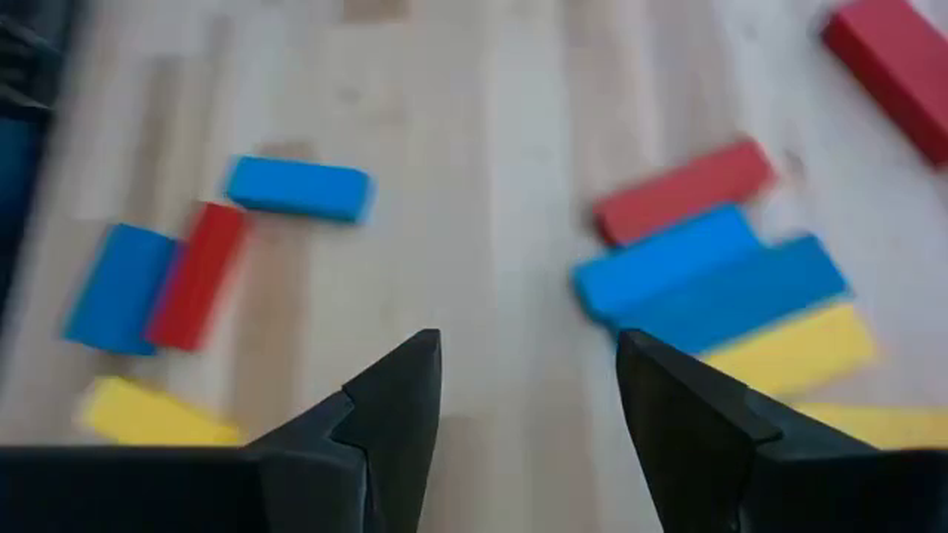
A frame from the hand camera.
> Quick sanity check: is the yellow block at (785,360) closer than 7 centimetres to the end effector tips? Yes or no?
no
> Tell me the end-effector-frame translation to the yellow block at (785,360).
10.7 centimetres to the right, then 4.3 centimetres down, then 6.5 centimetres forward
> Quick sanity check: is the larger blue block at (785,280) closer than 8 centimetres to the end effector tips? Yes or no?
no
